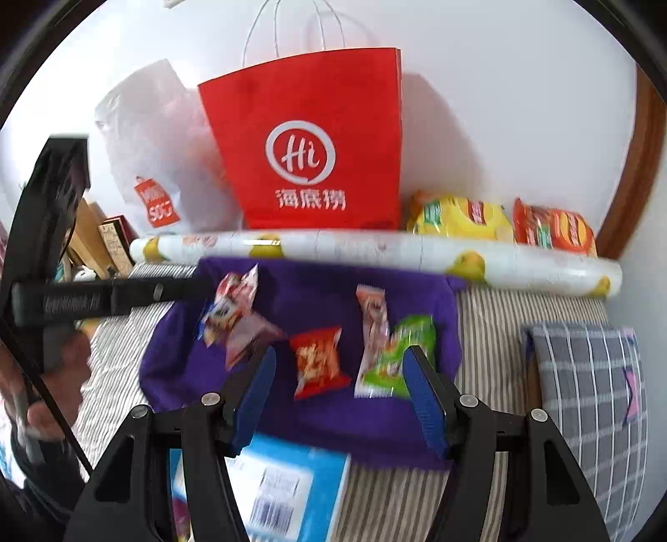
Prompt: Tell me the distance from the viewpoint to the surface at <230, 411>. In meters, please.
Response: ~0.070 meters.

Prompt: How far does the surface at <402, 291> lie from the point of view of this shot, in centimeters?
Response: ~29.1 centimeters.

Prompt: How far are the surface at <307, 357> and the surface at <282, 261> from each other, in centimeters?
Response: ~13.4 centimeters.

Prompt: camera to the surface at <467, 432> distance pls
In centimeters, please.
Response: ~6.0 centimeters.

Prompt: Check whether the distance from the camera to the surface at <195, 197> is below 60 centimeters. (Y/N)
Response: Y.

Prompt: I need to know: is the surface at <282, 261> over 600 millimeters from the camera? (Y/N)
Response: N.

